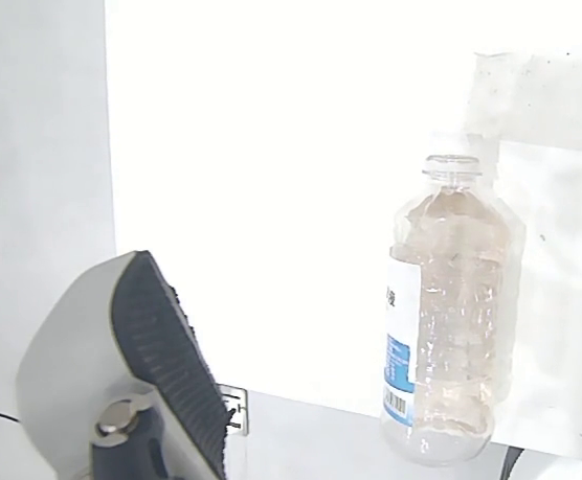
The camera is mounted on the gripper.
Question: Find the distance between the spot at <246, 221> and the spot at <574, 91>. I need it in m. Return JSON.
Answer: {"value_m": 0.217}

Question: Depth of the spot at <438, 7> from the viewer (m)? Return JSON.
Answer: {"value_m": 0.272}

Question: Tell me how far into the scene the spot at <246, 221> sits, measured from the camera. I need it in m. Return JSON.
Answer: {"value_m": 0.350}

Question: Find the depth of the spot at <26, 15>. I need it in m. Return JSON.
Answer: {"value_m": 1.181}

